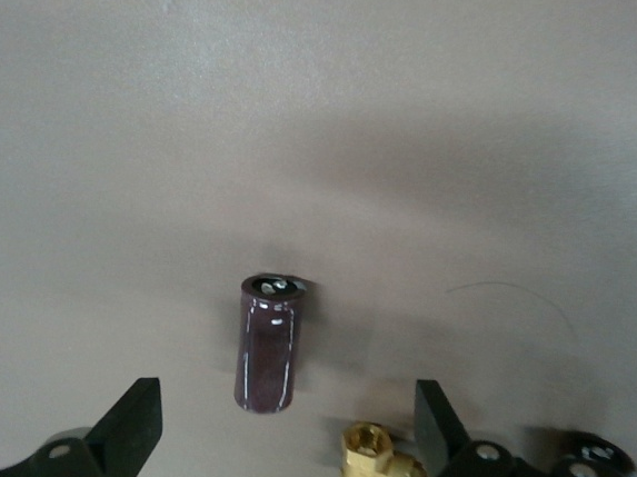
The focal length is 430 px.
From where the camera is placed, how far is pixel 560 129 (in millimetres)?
179

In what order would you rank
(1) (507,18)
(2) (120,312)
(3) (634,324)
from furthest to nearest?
(2) (120,312), (3) (634,324), (1) (507,18)

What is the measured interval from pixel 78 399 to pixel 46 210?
0.114m

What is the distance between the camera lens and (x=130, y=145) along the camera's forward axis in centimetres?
20.4

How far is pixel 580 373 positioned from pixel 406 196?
0.121 metres

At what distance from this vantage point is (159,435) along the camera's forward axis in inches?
5.85

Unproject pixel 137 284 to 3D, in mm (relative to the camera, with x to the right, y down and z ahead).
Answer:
(-95, 24, 224)

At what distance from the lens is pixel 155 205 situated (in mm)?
211

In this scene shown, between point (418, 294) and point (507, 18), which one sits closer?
point (507, 18)

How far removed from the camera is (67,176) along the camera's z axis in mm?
213

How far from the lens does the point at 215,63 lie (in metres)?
0.189

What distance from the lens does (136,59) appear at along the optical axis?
0.193 m

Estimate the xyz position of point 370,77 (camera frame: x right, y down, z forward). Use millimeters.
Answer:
(22, -68, 183)

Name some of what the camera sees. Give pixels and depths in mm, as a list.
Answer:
- dark capacitor (269, 345): 193 mm
- brass fitting (377, 458): 208 mm

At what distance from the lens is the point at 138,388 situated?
0.138 m

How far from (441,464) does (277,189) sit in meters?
0.131
